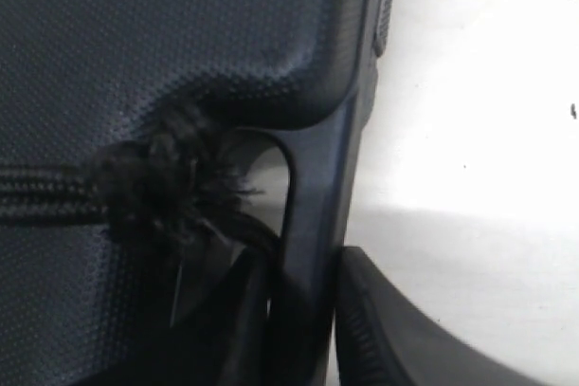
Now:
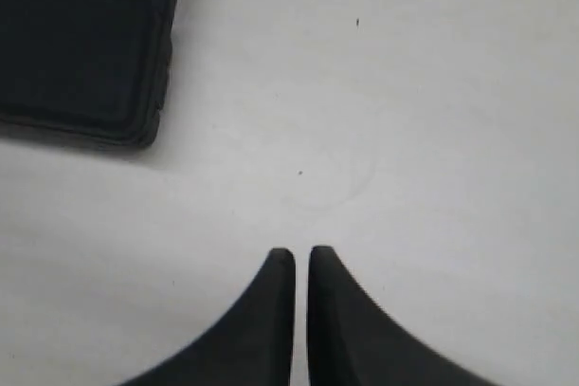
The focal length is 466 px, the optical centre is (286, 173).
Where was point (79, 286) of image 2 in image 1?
out of view
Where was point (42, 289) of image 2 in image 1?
out of view
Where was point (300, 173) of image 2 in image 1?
out of view
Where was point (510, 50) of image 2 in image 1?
out of view
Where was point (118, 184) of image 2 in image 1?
out of view
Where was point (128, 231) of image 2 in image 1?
out of view
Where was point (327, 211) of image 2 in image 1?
out of view
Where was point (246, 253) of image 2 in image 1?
out of view
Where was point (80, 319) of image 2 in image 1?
out of view
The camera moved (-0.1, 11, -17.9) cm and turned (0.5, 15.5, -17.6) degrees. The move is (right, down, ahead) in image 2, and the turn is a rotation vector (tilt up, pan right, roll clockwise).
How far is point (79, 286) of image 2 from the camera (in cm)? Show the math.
Same point in image 1: out of view, so can't triangulate
Depth ≈ 31.4 cm
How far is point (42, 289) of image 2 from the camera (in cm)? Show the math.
Same point in image 1: out of view, so can't triangulate
Depth ≈ 31.3 cm
